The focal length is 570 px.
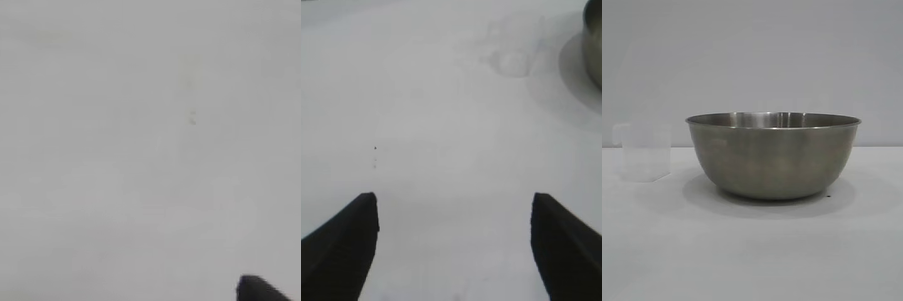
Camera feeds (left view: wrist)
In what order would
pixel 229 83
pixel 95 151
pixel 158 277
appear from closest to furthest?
1. pixel 158 277
2. pixel 95 151
3. pixel 229 83

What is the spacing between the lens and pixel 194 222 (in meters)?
0.418

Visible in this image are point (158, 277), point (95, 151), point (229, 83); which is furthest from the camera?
point (229, 83)

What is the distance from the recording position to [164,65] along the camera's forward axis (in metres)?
0.537

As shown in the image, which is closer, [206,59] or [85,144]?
[85,144]

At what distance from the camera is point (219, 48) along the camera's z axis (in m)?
0.562

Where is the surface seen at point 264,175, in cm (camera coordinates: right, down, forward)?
(8.8, 2.0, 45.7)

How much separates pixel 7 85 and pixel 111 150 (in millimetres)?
120

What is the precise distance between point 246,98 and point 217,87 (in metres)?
0.027

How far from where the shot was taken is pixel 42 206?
1.354 feet

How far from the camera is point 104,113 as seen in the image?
1.595ft

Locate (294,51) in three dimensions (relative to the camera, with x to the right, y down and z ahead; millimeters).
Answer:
(135, -94, 568)

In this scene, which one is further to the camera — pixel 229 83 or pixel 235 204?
pixel 229 83

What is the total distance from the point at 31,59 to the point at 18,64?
0.047 feet

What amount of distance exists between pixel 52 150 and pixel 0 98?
79mm

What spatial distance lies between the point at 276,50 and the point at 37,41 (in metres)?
0.229

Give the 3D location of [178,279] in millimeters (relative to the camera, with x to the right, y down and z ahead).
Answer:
(19, 87, 386)

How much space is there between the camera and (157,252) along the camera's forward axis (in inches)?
15.66

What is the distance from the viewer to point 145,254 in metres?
0.395

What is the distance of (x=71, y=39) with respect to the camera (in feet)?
1.811

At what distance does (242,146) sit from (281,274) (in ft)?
0.387

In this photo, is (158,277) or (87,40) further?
(87,40)

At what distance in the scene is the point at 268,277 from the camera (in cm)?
39.5
